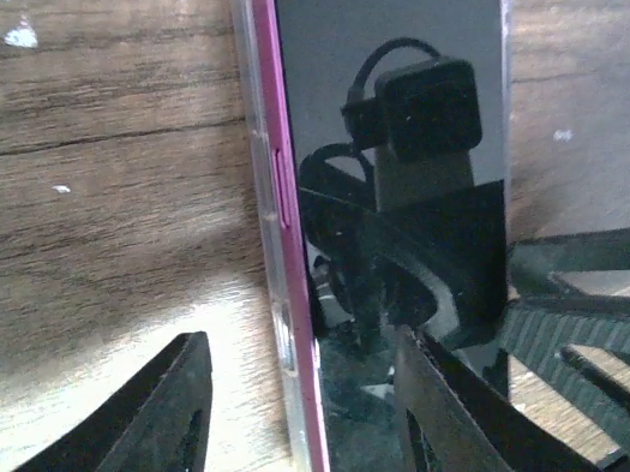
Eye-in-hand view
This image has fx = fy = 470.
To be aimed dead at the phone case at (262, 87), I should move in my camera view up.
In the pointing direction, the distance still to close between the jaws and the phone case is 0.030 m.
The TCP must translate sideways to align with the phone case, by 0.009 m to the left.
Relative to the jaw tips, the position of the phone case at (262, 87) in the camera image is higher.
